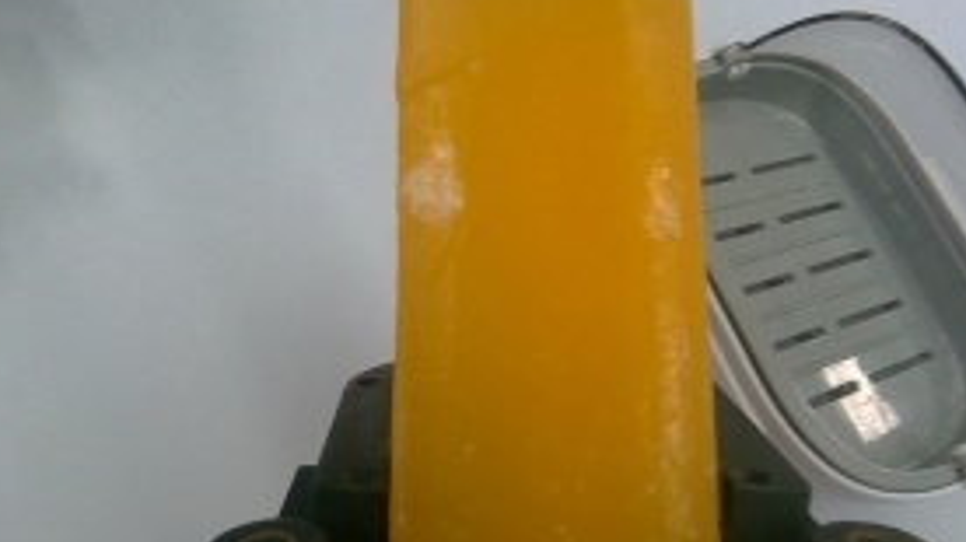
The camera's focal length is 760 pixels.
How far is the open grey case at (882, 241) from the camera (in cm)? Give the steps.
Actual size ~ 13.0 cm
Endpoints: (812, 17), (958, 484)
Size in the image = sqrt((958 - 812)**2 + (484 - 17)**2) = 489 px
Depth = focal length * actual size / size in the image = 760 * 13.0 / 489 = 20.2 cm
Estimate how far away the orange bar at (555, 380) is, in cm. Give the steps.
Actual size ~ 3.0 cm
Endpoints: (393, 385), (708, 377)
Size in the image = sqrt((708 - 393)**2 + (385 - 377)**2) = 315 px
Depth = focal length * actual size / size in the image = 760 * 3.0 / 315 = 7.2 cm
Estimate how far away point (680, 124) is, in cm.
7.4
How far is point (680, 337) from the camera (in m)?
0.07
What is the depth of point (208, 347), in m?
0.24
